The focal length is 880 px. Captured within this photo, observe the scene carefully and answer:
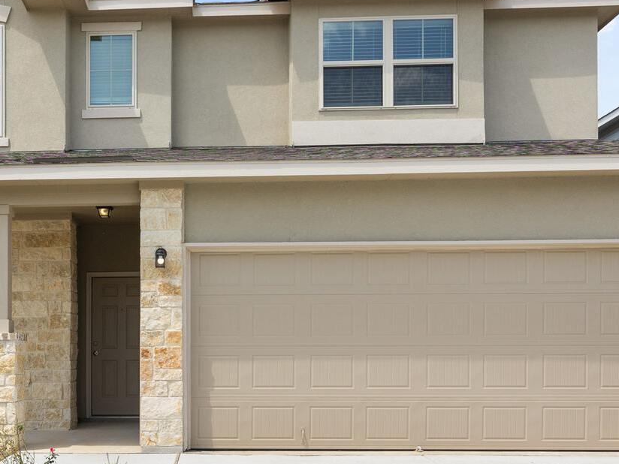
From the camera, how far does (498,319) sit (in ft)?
35.4

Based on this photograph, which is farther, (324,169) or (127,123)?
(127,123)

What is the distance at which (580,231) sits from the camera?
35.3 ft

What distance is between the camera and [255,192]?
10519 millimetres

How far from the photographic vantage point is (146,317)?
1027 cm

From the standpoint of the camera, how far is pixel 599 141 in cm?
1197

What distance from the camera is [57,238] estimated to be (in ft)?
40.6

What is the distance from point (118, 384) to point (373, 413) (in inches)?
186

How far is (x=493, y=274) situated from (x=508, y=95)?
336 centimetres

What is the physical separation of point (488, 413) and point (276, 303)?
2800 millimetres

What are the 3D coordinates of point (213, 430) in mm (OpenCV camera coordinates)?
(-1145, 2357, 10501)

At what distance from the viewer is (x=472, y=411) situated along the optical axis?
1072 cm

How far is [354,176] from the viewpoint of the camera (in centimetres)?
1010

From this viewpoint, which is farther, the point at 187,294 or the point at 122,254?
the point at 122,254

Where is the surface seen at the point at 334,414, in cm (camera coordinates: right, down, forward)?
(28, 215, 1061)

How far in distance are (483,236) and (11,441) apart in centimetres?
601

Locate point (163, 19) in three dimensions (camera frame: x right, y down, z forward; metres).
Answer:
(-2.07, -3.03, 12.19)

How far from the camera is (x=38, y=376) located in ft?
40.4

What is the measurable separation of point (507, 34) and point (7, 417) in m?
8.64

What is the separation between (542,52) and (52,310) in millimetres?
8013

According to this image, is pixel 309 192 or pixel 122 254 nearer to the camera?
pixel 309 192
